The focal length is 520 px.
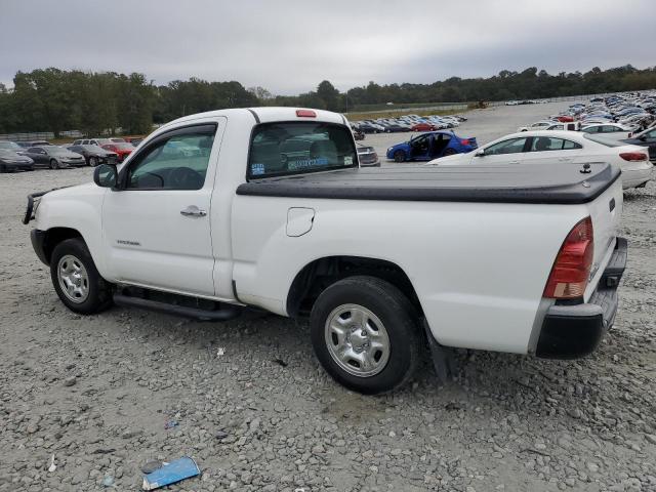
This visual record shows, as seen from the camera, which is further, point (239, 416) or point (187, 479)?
point (239, 416)

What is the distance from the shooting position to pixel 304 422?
3.28m

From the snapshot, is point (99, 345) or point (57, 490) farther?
point (99, 345)

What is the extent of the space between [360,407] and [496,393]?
3.07 ft

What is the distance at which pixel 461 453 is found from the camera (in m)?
2.91

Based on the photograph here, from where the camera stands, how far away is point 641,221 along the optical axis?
880cm

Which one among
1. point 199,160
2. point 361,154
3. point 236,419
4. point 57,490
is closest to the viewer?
point 57,490

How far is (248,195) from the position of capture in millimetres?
3668

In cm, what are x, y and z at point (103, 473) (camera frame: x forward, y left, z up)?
(287, 125, -126)

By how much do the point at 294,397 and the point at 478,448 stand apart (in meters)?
1.26

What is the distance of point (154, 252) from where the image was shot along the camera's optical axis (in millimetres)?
4336

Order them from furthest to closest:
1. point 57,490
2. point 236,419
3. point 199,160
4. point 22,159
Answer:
1. point 22,159
2. point 199,160
3. point 236,419
4. point 57,490

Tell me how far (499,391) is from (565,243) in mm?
1365

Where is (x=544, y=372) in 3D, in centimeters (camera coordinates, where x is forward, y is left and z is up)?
(370, -155, -91)

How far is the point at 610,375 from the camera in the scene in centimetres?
361

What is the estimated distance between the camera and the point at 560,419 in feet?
10.4

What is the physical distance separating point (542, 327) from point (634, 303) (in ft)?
9.40

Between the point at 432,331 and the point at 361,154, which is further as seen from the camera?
the point at 361,154

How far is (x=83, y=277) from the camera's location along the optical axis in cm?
504

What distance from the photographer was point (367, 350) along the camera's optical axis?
3371 millimetres

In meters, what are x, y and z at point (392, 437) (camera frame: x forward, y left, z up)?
(3.09, -0.38, -1.14)

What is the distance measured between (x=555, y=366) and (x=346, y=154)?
2.67 m

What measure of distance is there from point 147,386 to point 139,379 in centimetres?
15
